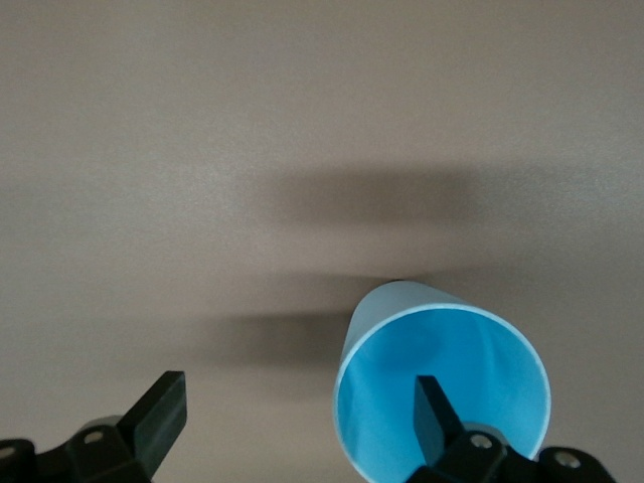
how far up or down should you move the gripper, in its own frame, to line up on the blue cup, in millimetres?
up by 11

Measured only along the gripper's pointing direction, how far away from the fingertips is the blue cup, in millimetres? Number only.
55

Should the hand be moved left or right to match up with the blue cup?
right

